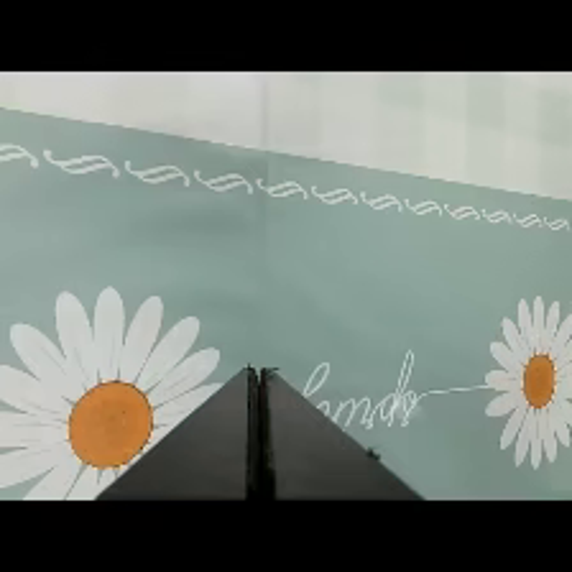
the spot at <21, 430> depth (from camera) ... 0.248 m
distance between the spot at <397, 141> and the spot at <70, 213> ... 0.199 m
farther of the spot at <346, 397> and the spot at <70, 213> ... the spot at <346, 397>
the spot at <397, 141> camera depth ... 0.363 m
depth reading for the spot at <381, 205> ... 0.357 m
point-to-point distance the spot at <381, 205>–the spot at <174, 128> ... 0.133 m
